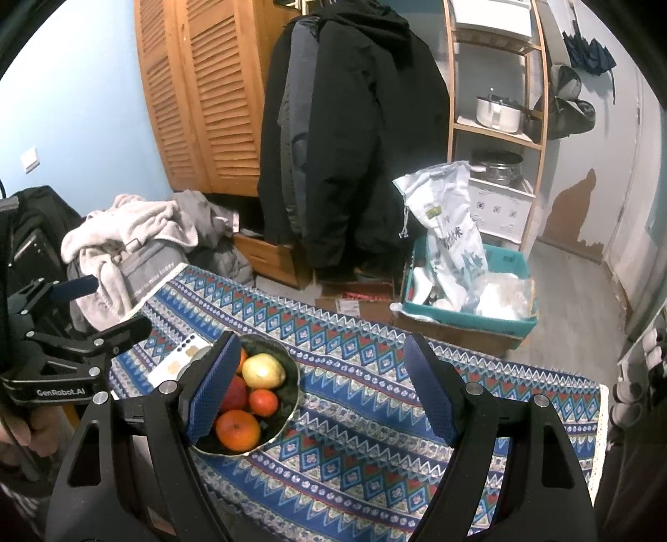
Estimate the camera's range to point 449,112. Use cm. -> 62.8 cm
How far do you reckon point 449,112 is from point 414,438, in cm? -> 85.6 cm
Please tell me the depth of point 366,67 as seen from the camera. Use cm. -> 45.2 cm
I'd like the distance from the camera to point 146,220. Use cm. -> 61.8 cm
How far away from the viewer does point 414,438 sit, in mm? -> 319 mm
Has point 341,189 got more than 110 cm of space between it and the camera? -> No
